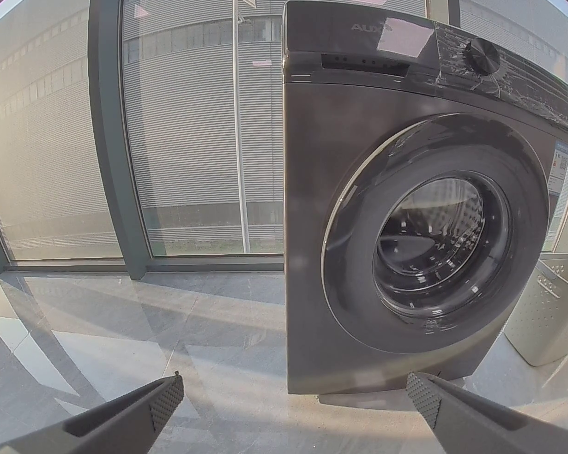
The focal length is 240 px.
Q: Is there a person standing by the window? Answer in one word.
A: No
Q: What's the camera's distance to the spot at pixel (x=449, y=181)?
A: About 35.2 cm.
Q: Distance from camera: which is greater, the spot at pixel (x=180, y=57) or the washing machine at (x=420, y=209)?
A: The spot at pixel (x=180, y=57).
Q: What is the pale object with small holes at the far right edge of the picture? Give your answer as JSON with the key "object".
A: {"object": "basket"}
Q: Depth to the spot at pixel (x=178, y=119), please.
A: About 98.9 cm.
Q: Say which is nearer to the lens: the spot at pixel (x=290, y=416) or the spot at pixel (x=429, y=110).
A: The spot at pixel (x=429, y=110).
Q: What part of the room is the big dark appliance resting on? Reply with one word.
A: Floor
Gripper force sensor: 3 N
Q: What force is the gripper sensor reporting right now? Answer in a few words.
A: 3 N
